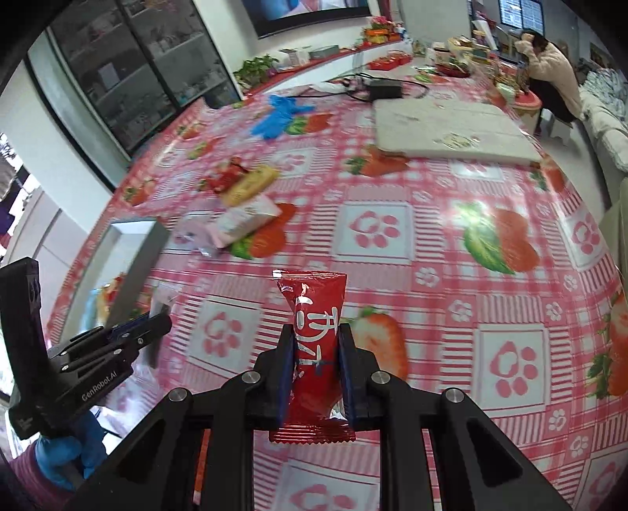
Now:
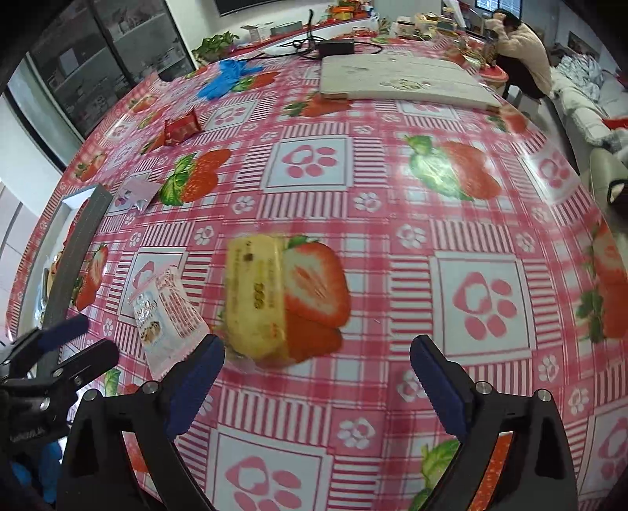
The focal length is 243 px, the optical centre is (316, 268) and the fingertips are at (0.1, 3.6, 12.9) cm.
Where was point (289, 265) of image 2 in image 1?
[360, 334]
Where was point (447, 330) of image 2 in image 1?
[482, 390]
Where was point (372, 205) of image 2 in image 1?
[431, 280]
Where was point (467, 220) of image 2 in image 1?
[507, 294]
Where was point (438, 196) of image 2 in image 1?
[485, 271]
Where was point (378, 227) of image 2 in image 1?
[435, 301]
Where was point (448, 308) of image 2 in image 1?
[484, 373]
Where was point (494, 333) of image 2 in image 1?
[518, 392]
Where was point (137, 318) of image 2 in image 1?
[211, 364]
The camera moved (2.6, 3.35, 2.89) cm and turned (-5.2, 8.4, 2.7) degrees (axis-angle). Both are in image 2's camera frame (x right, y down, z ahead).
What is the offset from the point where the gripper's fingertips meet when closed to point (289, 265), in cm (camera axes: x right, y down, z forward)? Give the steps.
Same point in image 1: (360, 334)
Lens distortion: small
With the camera's turn undone = (360, 334) rotated by (5.2, -8.4, -2.7) degrees = (326, 309)
Parallax in y = 309 - 265 = 44 px
Pixels from centre = 309 - 268 = 41 px
Depth = (focal length * move down - pixels from centre * move ahead) / parallax = (243 * 3.35 - 41 * 2.89) / 44 = (814.05 - 118.49) / 44 = 695.56 / 44 = 15.8 cm
Right of the camera = (x - centre x) * depth / focal length = (289 - 316) * 15.8 / 243 = -1.8 cm
Down from the camera = (y - centre y) * depth / focal length = (265 - 268) * 15.8 / 243 = -0.2 cm
Offset = (right, down, depth) - fingertips = (-1.8, -0.2, 15.8) - (0.1, 3.6, 12.9) = (-1.9, -3.8, 2.9) cm
Between the fingers? no
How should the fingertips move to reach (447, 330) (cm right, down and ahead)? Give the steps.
Same point in image 1: (482, 390)
Lens distortion: too large to triangulate
Depth ~ 12.2 cm
Right of the camera ~ 7.5 cm
Down from the camera ~ 3.5 cm
Offset = (right, down, depth) - fingertips = (7.5, 3.5, 12.2) - (0.1, 3.6, 12.9) = (7.4, -0.1, -0.7) cm
Between the fingers? no
